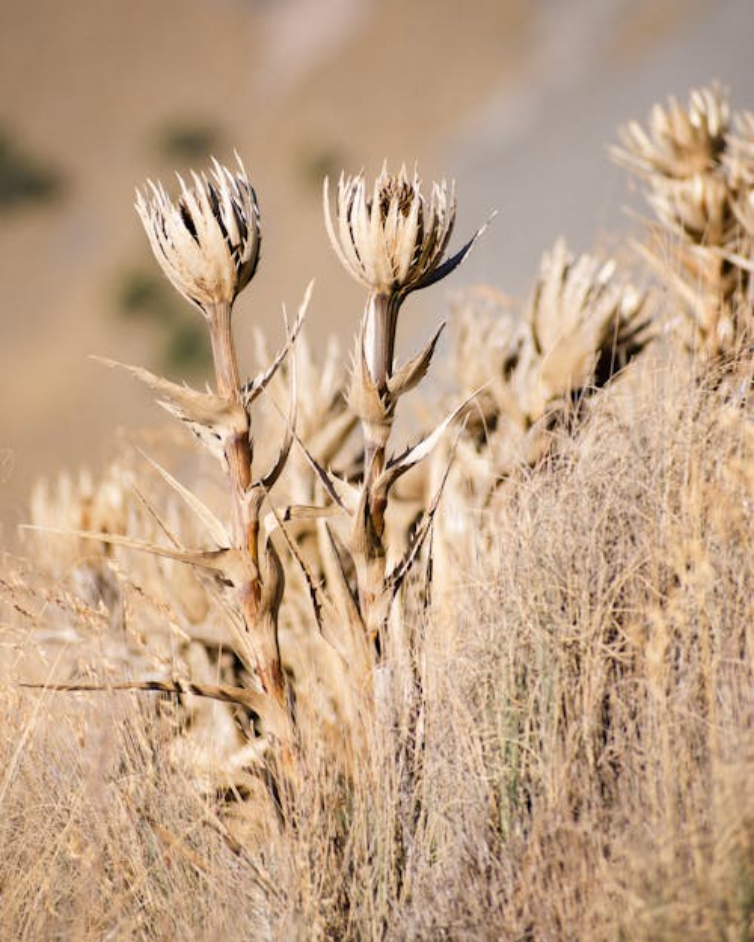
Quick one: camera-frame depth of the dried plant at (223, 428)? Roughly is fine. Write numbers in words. Ninety-three centimetres
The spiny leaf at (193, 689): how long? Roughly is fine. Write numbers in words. Fifteen centimetres
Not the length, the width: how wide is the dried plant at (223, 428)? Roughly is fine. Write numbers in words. Thirteen centimetres
